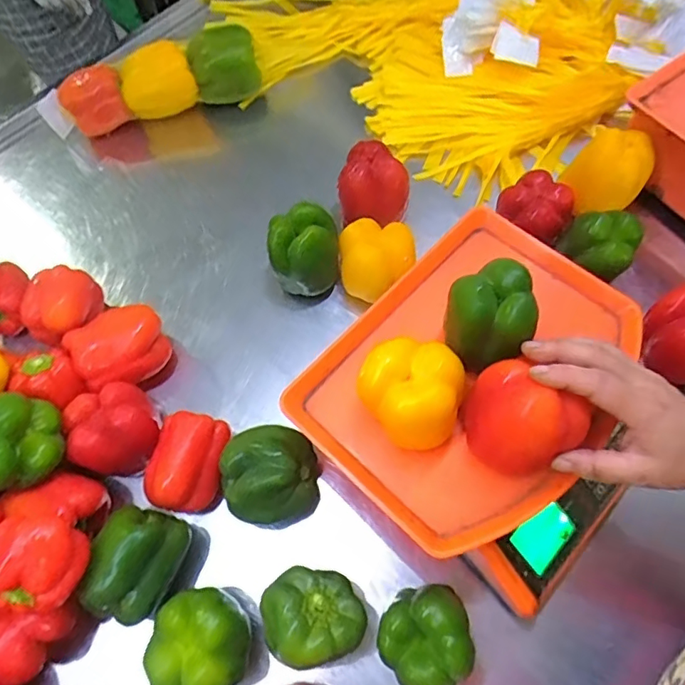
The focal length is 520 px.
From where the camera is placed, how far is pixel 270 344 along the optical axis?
2.014 ft

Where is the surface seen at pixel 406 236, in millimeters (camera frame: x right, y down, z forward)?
(73, -120, 589)

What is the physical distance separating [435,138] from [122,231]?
444 mm

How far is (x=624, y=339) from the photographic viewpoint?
0.470 metres

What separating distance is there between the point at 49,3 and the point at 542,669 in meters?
1.287

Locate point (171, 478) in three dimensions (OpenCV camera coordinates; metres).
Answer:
(-0.159, 0.127, 0.486)

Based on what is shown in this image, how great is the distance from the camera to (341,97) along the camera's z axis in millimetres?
794

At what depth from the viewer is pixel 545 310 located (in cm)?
50.7

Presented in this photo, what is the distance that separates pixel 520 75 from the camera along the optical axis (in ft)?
2.221

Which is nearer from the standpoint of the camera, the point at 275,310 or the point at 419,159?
the point at 275,310

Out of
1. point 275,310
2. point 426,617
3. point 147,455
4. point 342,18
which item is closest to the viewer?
point 426,617

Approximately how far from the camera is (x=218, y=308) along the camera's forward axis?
2.106 feet

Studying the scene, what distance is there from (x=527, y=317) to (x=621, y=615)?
0.458m

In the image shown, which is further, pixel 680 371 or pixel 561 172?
pixel 561 172

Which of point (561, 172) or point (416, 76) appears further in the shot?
point (416, 76)

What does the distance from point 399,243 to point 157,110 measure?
0.439m

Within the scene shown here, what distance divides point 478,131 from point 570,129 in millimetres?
127

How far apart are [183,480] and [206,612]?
0.118m

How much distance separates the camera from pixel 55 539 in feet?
1.337

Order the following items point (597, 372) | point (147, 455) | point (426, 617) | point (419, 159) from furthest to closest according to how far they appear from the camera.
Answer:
1. point (419, 159)
2. point (147, 455)
3. point (426, 617)
4. point (597, 372)

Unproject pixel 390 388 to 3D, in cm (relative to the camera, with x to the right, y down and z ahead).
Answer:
(3.5, 3.4, 38.0)

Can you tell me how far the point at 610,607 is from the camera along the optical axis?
61.6 cm

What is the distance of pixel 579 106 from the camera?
0.682 m
